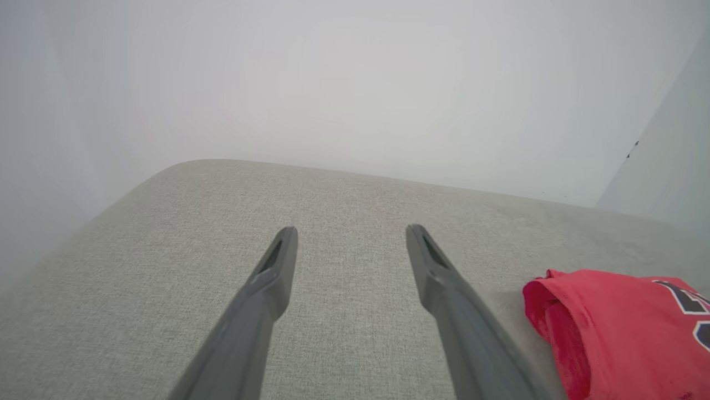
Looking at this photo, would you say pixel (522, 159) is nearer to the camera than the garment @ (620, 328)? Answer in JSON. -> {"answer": false}
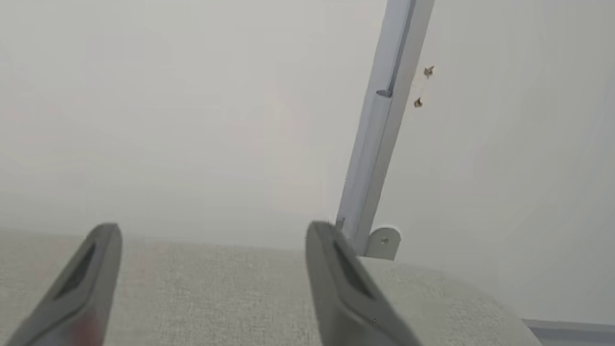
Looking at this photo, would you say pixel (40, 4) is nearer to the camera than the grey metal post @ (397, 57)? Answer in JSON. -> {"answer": true}
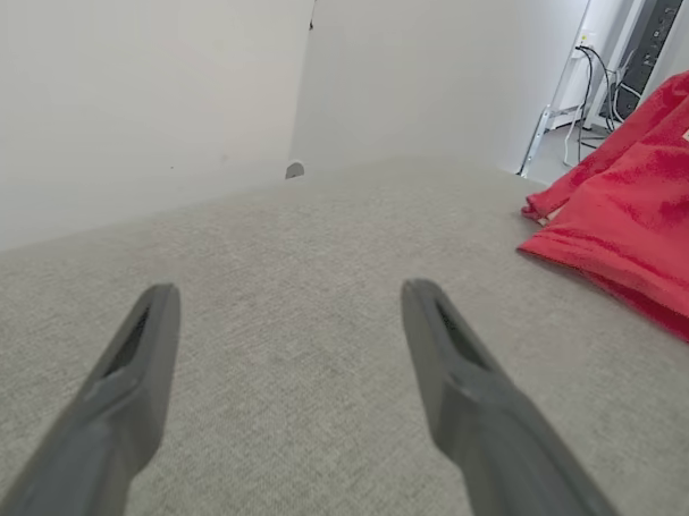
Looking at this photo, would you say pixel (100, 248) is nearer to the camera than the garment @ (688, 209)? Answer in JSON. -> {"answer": true}
